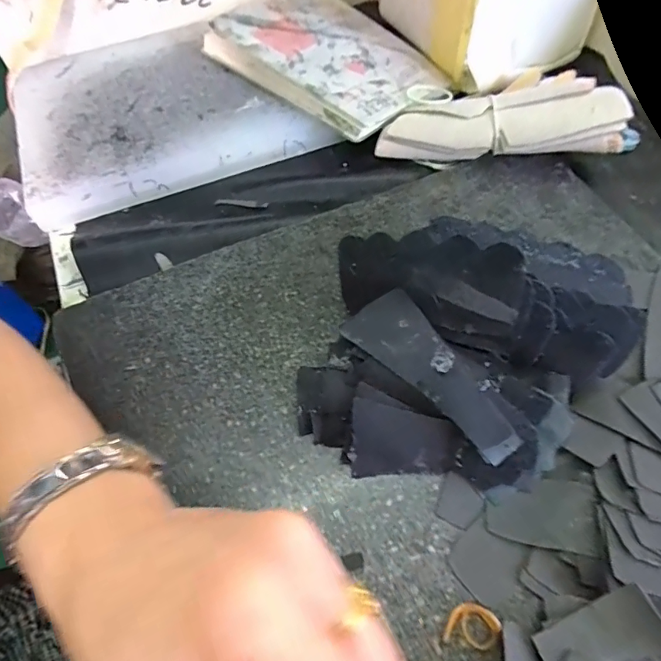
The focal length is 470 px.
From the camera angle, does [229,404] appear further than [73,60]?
No

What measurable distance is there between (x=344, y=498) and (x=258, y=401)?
76mm

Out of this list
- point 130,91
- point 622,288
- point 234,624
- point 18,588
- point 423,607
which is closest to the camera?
point 234,624

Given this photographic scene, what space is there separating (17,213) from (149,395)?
0.537 metres

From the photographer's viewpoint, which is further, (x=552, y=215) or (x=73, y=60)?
(x=73, y=60)

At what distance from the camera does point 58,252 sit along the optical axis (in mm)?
371

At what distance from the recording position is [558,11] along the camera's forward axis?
441mm

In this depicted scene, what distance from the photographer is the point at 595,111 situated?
0.334 m

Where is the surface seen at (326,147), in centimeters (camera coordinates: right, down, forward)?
(-0.4, -16.5, 42.0)

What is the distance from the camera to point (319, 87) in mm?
386

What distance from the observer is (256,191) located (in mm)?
391

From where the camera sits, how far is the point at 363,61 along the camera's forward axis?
0.424 m

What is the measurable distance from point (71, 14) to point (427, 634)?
575mm

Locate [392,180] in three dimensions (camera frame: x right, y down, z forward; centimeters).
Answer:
(5.3, -12.8, 39.8)

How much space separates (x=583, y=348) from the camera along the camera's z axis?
238 millimetres

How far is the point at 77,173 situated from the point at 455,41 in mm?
345

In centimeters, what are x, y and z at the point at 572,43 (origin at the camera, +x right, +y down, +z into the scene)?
(24.1, -28.7, 46.5)

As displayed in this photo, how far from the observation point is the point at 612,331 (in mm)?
229

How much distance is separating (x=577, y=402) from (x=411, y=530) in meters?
0.120

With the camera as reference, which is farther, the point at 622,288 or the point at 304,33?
the point at 304,33

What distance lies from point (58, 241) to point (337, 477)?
295 millimetres

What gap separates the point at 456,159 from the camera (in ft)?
1.242

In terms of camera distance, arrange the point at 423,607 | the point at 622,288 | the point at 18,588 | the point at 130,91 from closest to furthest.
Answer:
the point at 423,607 < the point at 622,288 < the point at 18,588 < the point at 130,91
